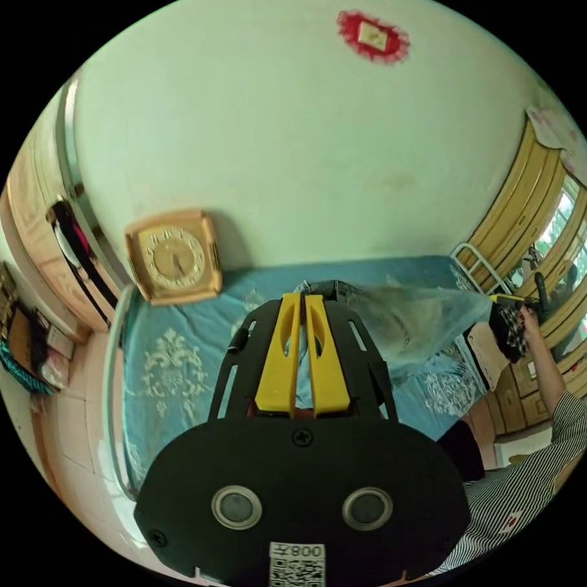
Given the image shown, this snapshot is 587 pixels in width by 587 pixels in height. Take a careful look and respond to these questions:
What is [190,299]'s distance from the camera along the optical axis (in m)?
0.781

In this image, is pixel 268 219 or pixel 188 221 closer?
pixel 188 221

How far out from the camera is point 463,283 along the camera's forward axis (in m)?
1.090

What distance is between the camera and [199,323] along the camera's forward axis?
733 millimetres

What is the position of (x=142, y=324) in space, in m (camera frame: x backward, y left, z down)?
(-0.690, 0.722, 0.139)

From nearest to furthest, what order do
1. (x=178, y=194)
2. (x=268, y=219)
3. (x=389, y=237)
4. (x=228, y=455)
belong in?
1. (x=228, y=455)
2. (x=178, y=194)
3. (x=268, y=219)
4. (x=389, y=237)

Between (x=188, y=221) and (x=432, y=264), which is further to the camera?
(x=432, y=264)

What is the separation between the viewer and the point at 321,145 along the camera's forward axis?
0.559 metres

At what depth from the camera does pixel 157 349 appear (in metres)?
0.633

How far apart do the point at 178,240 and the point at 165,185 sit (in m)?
0.235

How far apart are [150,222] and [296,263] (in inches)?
29.46

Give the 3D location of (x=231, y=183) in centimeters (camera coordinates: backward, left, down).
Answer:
(-61.1, 24.2, -42.4)

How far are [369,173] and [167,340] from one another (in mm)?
1156

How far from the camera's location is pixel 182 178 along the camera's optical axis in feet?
1.749

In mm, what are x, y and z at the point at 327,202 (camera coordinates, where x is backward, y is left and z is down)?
(-770, -150, -416)

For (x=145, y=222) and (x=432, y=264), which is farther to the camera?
(x=432, y=264)

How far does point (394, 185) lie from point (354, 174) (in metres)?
0.246

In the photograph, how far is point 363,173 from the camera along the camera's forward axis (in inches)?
26.70

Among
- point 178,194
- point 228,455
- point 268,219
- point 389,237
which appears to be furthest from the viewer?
point 389,237

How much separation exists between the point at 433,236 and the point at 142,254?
1810 millimetres

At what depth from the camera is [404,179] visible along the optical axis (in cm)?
71.9

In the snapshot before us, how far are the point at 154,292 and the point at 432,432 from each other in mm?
1397

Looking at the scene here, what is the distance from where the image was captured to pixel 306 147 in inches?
22.07
